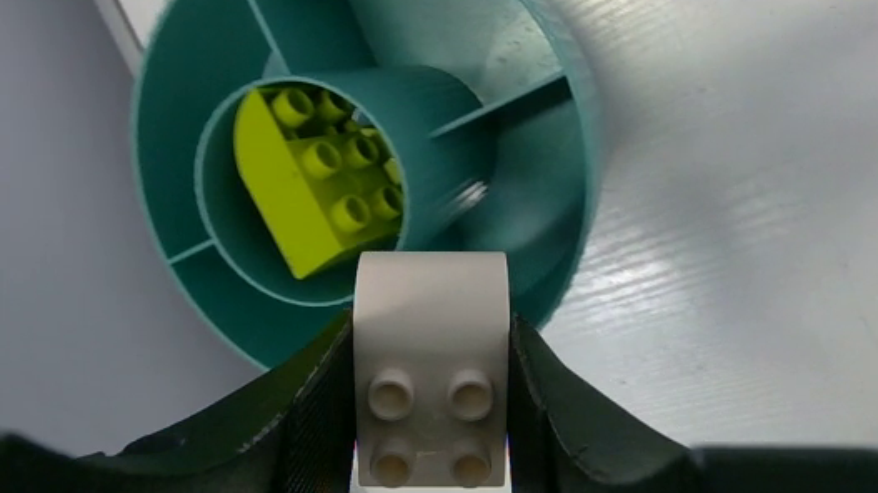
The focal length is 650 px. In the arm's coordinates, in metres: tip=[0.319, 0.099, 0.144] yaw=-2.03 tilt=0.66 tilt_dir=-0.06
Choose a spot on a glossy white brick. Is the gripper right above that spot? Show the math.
Glossy white brick: pixel (432, 375)
Where the gripper would land: (435, 323)
Gap right in the image ~ 0.006 m
Gap up in the image ~ -0.004 m
Image right, in the arm's axes = (cos(yaw), sin(yaw)) = (cos(-2.03), sin(-2.03)) = (-0.443, -0.896)
Image up, in the arm's axes = (-sin(yaw), cos(yaw)) = (0.896, -0.443)
Move = gap right * image right + gap up * image up = 0.006 * (-0.443, -0.896) + (-0.004) * (0.896, -0.443) = (-0.006, -0.004) m
Goal = tip + move = (0.319, 0.099) + (-0.006, -0.004) = (0.313, 0.095) m
Distance to move = sqrt((-0.006)**2 + (-0.004)**2) = 0.007 m
Lined up (within 0.02 m)? 0.007 < 0.02, so yes
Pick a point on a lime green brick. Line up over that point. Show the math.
Lime green brick: pixel (322, 175)
Where the gripper would land: (435, 323)
Gap right in the image ~ -0.037 m
Gap up in the image ~ 0.029 m
Image right, in the arm's axes = (cos(yaw), sin(yaw)) = (cos(-2.03), sin(-2.03)) = (-0.443, -0.896)
Image up, in the arm's axes = (-sin(yaw), cos(yaw)) = (0.896, -0.443)
Move = gap right * image right + gap up * image up = -0.037 * (-0.443, -0.896) + 0.029 * (0.896, -0.443) = (0.042, 0.020) m
Goal = tip + move = (0.319, 0.099) + (0.042, 0.020) = (0.361, 0.119) m
Distance to move = sqrt(0.042**2 + 0.020**2) = 0.047 m
Already lined up (within 0.02 m)? 0.047 >= 0.02, so no
